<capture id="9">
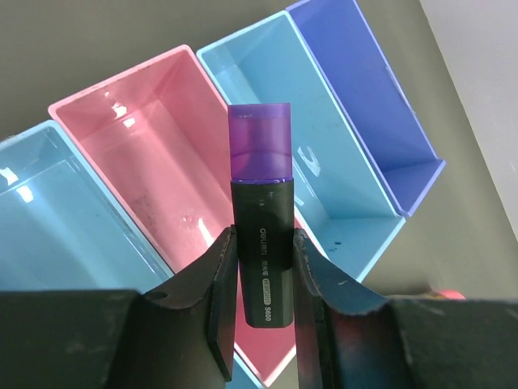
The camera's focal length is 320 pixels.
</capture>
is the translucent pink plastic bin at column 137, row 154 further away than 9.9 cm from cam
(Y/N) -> Y
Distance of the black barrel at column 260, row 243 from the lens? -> 12.9 cm
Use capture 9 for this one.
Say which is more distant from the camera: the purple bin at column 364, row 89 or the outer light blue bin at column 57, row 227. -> The purple bin
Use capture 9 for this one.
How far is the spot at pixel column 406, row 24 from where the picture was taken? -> 39.0 cm
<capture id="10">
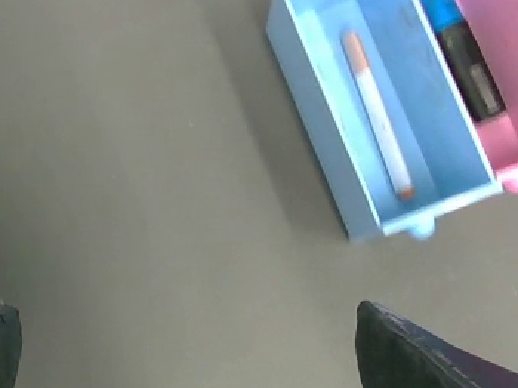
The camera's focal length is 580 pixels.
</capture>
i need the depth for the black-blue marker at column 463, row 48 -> 43.3 cm
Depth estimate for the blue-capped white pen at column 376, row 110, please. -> 41.9 cm
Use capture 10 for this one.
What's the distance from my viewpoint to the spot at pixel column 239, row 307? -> 39.4 cm
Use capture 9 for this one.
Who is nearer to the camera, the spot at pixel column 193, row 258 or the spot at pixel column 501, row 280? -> The spot at pixel column 193, row 258
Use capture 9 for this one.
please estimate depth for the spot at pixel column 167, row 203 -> 21.8 cm
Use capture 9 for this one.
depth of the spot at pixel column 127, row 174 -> 20.6 cm
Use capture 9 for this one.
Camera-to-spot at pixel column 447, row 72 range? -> 42.8 cm
